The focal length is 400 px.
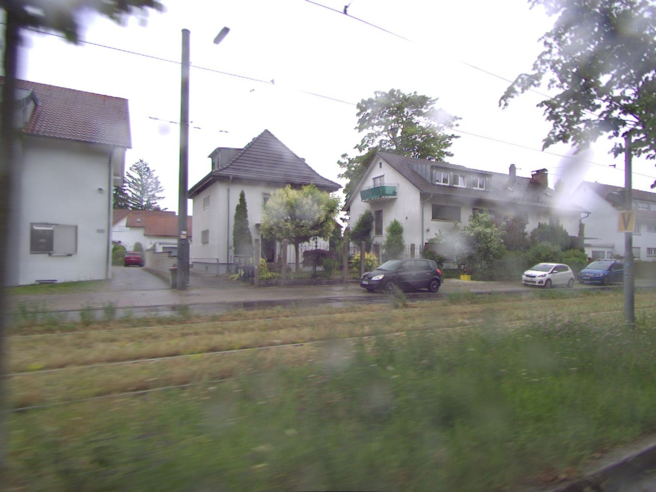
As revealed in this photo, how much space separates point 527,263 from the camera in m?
29.9

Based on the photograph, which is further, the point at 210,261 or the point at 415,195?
the point at 415,195

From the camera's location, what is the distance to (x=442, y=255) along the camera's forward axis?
98.0ft

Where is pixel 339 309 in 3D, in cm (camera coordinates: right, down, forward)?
(32, 173, 1142)

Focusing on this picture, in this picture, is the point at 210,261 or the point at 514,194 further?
the point at 514,194

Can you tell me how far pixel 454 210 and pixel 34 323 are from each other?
3042 cm

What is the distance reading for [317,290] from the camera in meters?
18.2

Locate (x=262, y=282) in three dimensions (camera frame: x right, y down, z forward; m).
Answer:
(-3.27, 1.73, 20.22)

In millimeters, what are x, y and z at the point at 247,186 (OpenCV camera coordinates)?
(-5517, -3944, 27989)

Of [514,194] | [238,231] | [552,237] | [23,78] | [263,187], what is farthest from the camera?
[514,194]

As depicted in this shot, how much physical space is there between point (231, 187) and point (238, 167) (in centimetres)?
152

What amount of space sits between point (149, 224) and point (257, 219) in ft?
144

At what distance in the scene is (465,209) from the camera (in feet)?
110

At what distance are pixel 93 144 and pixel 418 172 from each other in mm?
23093

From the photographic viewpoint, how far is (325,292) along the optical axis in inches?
698

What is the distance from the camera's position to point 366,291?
18268 millimetres

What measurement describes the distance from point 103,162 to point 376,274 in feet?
50.1

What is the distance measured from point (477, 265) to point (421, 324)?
2022 cm

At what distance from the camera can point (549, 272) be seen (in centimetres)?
2431

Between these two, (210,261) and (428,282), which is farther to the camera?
(210,261)

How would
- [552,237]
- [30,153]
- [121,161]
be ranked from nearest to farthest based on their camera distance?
1. [30,153]
2. [121,161]
3. [552,237]

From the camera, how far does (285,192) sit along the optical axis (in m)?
23.7

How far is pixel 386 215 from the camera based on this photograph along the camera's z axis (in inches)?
1372
